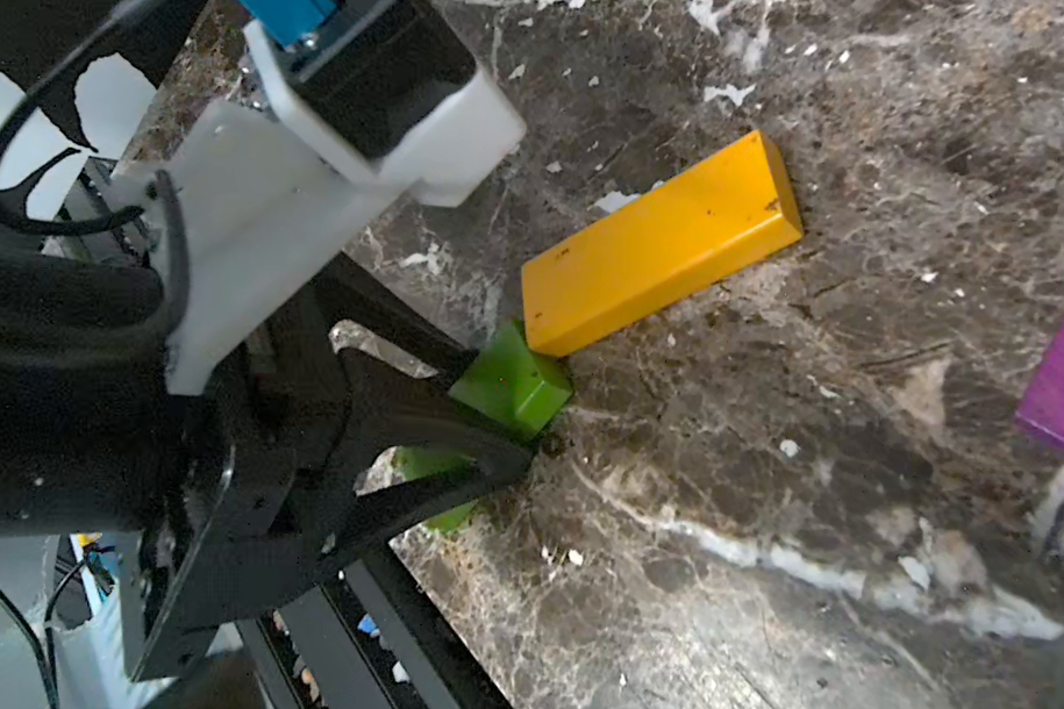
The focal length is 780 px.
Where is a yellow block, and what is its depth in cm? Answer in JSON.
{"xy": [716, 219], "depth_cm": 21.8}
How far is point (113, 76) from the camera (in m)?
0.60
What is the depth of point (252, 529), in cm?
16.0
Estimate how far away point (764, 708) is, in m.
0.18
